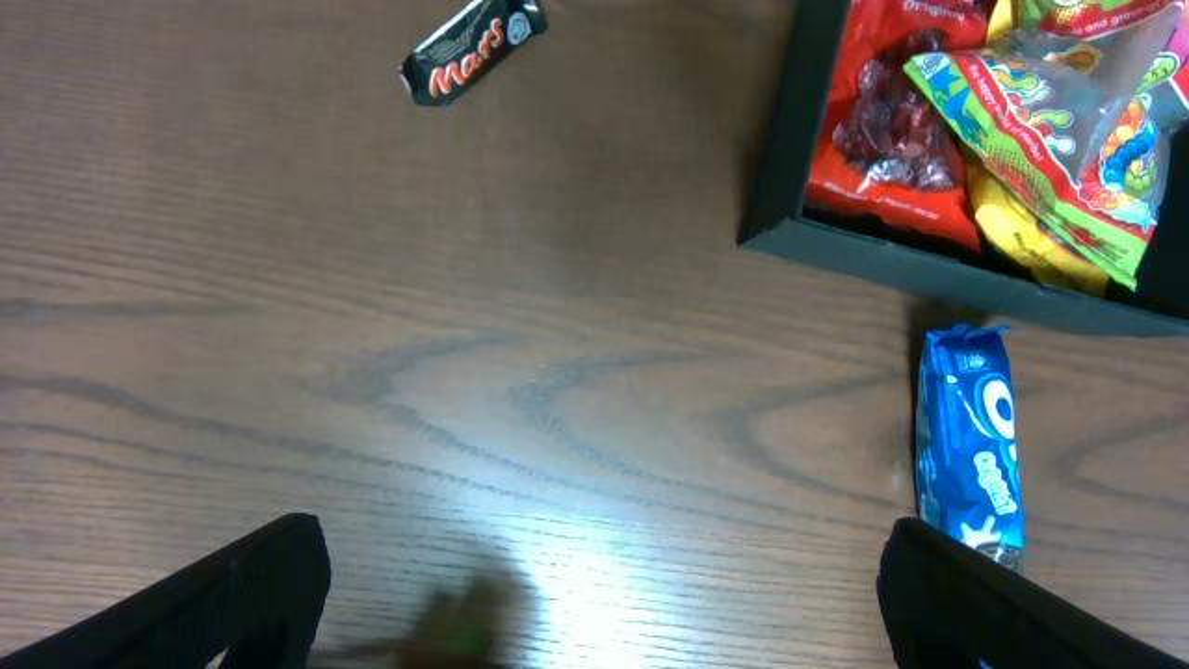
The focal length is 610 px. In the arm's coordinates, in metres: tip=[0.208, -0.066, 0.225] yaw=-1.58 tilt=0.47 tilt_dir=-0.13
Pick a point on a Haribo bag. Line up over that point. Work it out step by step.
Haribo bag: at (885, 173)
Going straight down, the gripper lands at: (570, 402)
Gap right in the image ≈ 0.152 m
Gap up in the image ≈ 0.116 m
Image right, in the arm's axes = (cos(yaw), sin(yaw)) = (cos(-1.58), sin(-1.58)) = (-0.009, -1.000)
Image up, in the arm's axes = (-sin(yaw), cos(yaw)) = (1.000, -0.009)
Move = gap right × image right + gap up × image up = 0.152 × (-0.009, -1.000) + 0.116 × (1.000, -0.009) = (0.115, -0.153) m
Target = tip + move = (0.208, -0.066) + (0.115, -0.153) = (0.323, -0.219) m
Distance to move = √(0.115² + (-0.153)²) = 0.191 m
Lined up to begin with (within 0.02 m)? 0.191 ≥ 0.02, so no
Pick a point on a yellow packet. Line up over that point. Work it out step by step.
Yellow packet: at (1063, 270)
Going straight down, the gripper lands at: (570, 402)
Gap right in the image ≈ 0.245 m
Gap up in the image ≈ 0.071 m
Image right, in the arm's axes = (cos(yaw), sin(yaw)) = (cos(-1.58), sin(-1.58)) = (-0.009, -1.000)
Image up, in the arm's axes = (-sin(yaw), cos(yaw)) = (1.000, -0.009)
Move = gap right × image right + gap up × image up = 0.245 × (-0.009, -1.000) + 0.071 × (1.000, -0.009) = (0.069, -0.246) m
Target = tip + move = (0.208, -0.066) + (0.069, -0.246) = (0.277, -0.312) m
Distance to move = √(0.069² + (-0.246)²) = 0.255 m
Lined up to begin with (within 0.02 m)? 0.255 ≥ 0.02, so no
